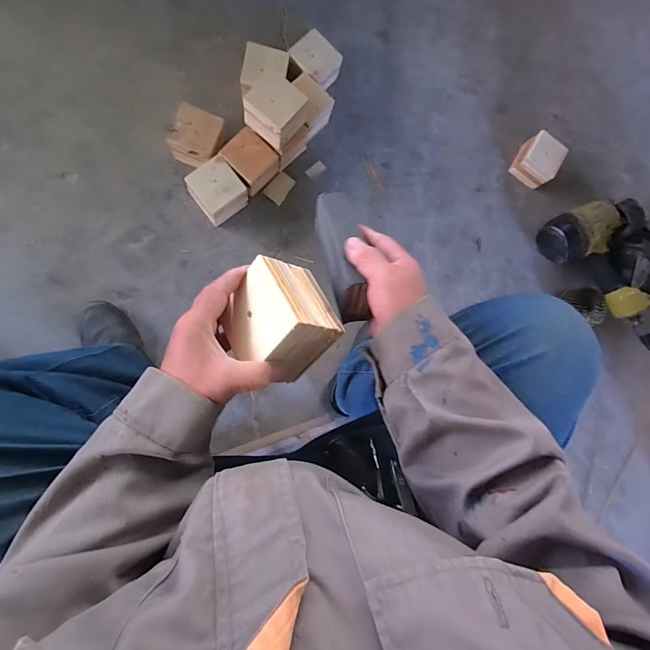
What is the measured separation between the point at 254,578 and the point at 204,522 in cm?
5.1

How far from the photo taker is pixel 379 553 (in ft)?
0.710

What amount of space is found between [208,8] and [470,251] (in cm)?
86.0

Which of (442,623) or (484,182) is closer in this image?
(442,623)

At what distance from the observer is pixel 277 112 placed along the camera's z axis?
0.706 m

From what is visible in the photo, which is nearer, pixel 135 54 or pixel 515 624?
pixel 515 624

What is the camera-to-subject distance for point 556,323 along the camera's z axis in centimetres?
41.1

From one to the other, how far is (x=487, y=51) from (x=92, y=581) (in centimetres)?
128.3

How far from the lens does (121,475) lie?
0.294 meters

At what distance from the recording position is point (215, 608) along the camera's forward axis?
0.207m

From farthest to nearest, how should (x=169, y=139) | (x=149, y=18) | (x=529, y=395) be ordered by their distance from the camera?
(x=149, y=18) → (x=169, y=139) → (x=529, y=395)

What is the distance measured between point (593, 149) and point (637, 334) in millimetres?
504

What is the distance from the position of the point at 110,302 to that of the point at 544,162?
1073mm

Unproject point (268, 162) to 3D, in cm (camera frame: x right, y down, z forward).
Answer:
(-12.0, -34.6, 77.6)

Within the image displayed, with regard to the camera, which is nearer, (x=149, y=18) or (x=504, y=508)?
(x=504, y=508)

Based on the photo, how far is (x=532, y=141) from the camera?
930 millimetres

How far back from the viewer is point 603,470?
3.036 feet

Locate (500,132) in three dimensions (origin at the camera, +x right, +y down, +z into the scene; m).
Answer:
(0.464, -0.508, 0.957)

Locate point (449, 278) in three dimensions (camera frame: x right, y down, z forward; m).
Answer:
(0.296, -0.111, 0.867)

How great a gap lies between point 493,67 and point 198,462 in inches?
45.14

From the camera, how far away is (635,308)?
0.866 metres

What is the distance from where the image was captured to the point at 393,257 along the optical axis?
381mm

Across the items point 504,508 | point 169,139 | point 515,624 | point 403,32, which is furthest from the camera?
point 403,32
